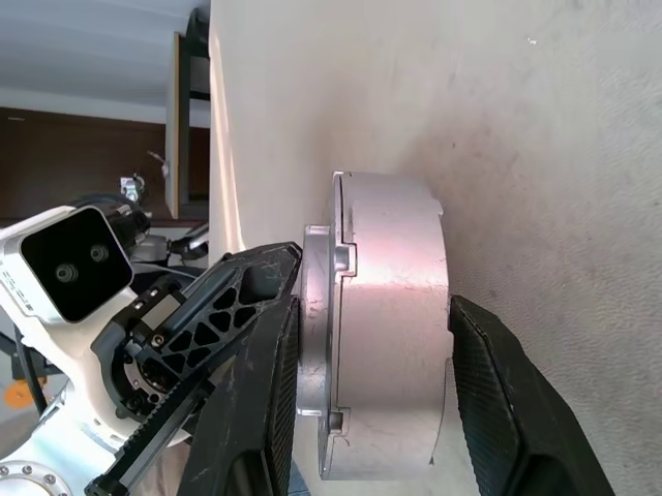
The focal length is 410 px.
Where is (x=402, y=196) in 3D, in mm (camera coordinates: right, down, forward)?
(19, -12, 97)

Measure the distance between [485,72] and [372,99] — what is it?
0.068 meters

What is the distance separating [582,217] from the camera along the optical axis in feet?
0.302

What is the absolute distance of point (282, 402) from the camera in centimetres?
7.0

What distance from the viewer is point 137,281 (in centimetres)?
18.6

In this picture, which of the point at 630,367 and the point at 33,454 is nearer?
the point at 630,367

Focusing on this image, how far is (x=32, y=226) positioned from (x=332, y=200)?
12.7cm

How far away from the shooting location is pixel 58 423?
0.185 metres

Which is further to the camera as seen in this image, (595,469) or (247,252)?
(247,252)

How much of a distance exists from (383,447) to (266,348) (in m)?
0.035

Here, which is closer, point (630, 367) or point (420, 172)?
point (630, 367)

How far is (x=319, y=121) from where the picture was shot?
0.234 m

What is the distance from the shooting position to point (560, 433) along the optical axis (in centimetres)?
6.2

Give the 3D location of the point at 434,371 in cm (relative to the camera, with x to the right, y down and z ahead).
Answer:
(2.2, 2.5, 8.2)

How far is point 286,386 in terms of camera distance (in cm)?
7.3

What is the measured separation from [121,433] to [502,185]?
0.160 meters

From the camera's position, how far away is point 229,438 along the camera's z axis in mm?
62

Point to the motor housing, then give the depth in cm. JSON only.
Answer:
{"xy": [389, 310], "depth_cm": 8.2}
